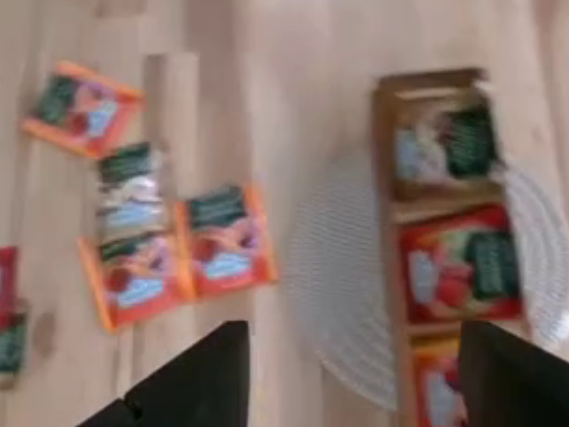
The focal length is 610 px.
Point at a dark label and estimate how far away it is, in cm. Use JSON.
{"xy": [215, 209], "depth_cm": 44.3}
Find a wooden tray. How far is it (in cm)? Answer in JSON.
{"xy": [405, 209], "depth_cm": 38.6}
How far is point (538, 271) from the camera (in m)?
0.41
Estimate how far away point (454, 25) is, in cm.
47.2
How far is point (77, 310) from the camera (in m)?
0.43
